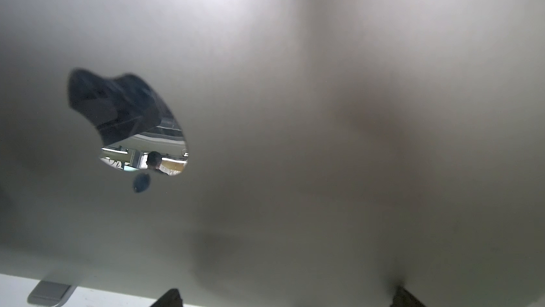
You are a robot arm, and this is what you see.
- What does the arm have to do, in the gripper's frame, to bring its fingertips to the laptop lid at (345, 152) in mm? Number only. Count right and up and forward as positive.
= (+16, +66, -4)
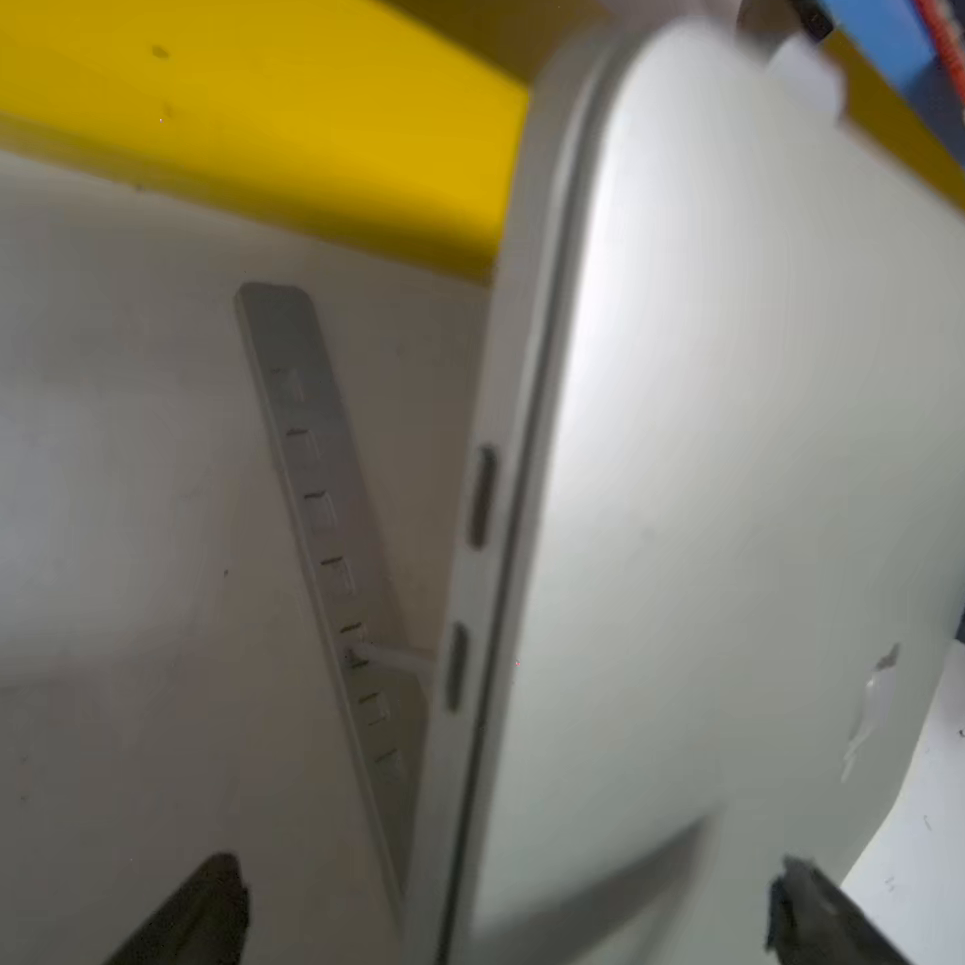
- What does the arm have to do, in the gripper's frame, to bring its fingertips to the laptop lid at (710, 438) in mm? Number only. Use signs: + is right and up and forward.
= (+19, +63, +1)
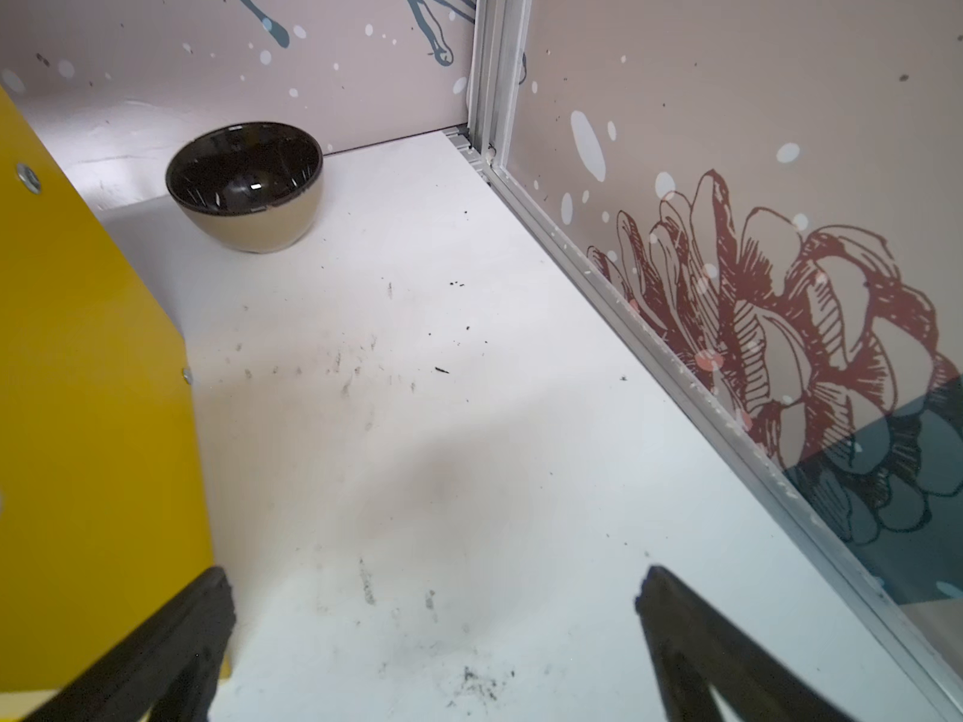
- What does the arm have to do, in the gripper's frame, to bring its fingertips to the dark bowl at (244, 188) in mm? Number only. Count right and up and forward as positive.
= (-164, +54, +303)
